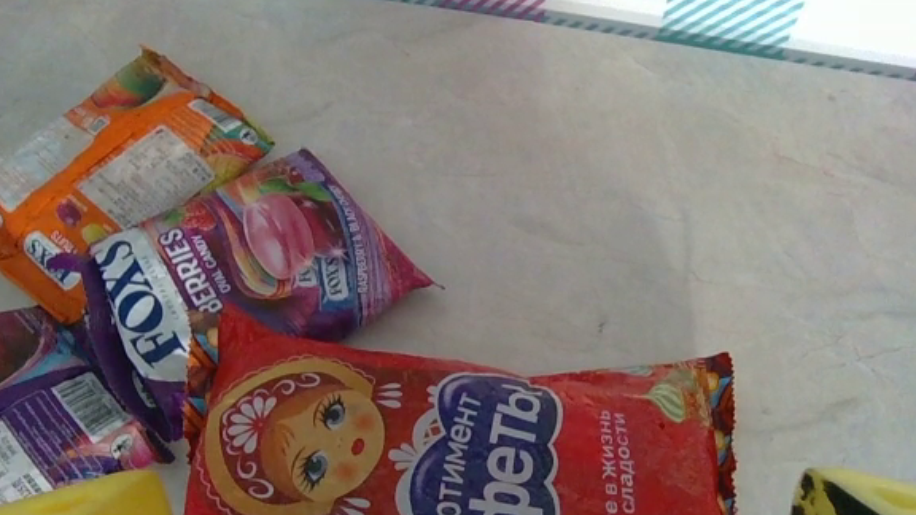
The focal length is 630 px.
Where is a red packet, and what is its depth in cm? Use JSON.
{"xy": [463, 506], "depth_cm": 22.0}
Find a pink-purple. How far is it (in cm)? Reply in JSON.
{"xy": [272, 242], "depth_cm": 32.1}
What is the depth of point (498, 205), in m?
0.369
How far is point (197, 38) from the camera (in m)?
0.465
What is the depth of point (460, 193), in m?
0.374
